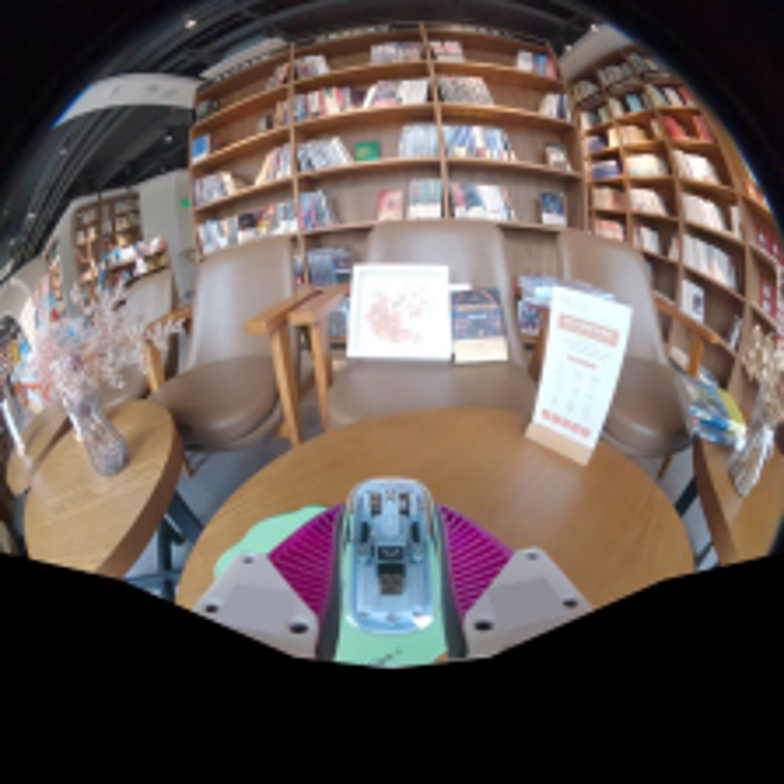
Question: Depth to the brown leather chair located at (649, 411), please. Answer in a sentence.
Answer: The range from the camera to the brown leather chair located at (649, 411) is 57.2 centimeters.

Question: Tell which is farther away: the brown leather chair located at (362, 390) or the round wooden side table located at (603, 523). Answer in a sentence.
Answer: When the brown leather chair located at (362, 390) and the round wooden side table located at (603, 523) are compared by camera distance, the farther is the brown leather chair.

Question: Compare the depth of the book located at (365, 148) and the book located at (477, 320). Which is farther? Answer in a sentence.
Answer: Checking the book located at (365, 148) against the book located at (477, 320), the farther from the camera turns out to be the book located at (365, 148).

